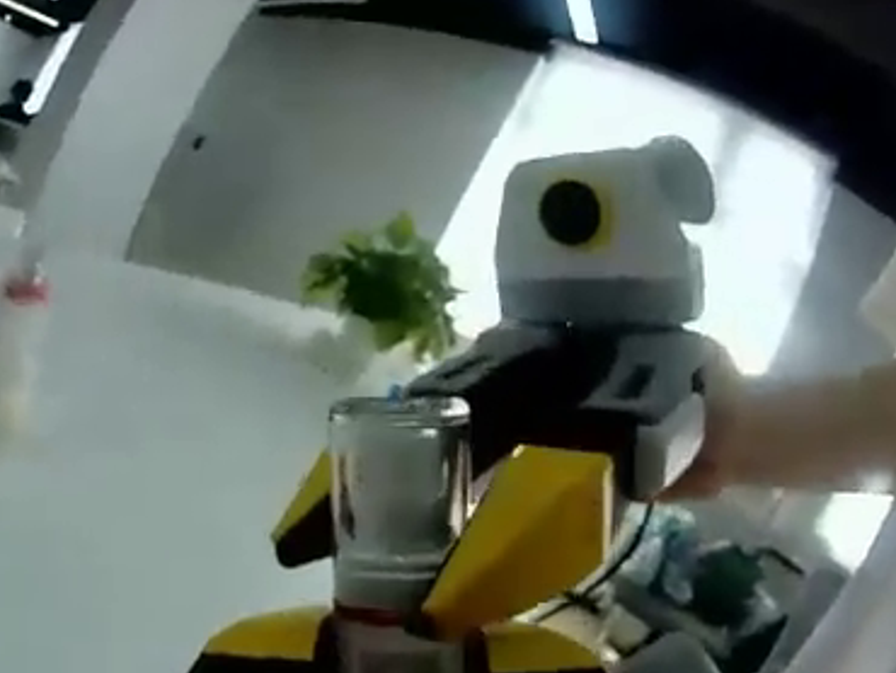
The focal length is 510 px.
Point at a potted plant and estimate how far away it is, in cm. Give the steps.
Location: (386, 282)
Endpoints: (347, 322), (444, 266)
Apparent span = sqrt((444 - 347)^2 + (322 - 266)^2) = 112 px
Actual span ≈ 25.5 cm
Distance = focal length * actual span / apparent span = 510 * 25.5 / 112 = 116.1 cm
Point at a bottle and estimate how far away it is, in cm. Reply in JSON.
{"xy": [20, 330], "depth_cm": 32.2}
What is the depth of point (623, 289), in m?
0.157
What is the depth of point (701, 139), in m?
2.135
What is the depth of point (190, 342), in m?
0.805
